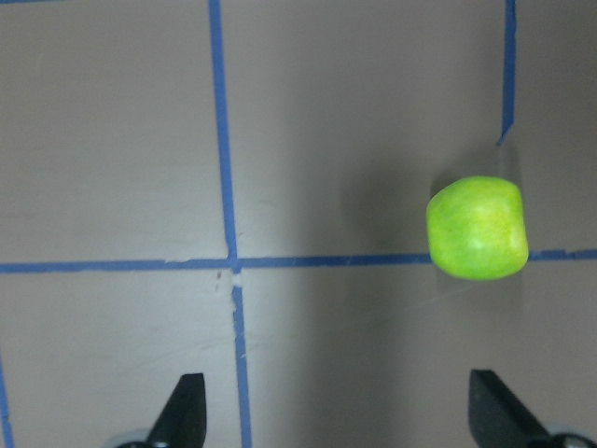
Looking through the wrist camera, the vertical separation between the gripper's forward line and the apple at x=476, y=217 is 4.6 cm up.
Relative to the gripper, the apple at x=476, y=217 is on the right.
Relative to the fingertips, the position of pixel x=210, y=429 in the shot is lower.
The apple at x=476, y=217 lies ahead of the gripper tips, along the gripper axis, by 16.7 cm.
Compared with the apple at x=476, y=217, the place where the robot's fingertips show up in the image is lower.
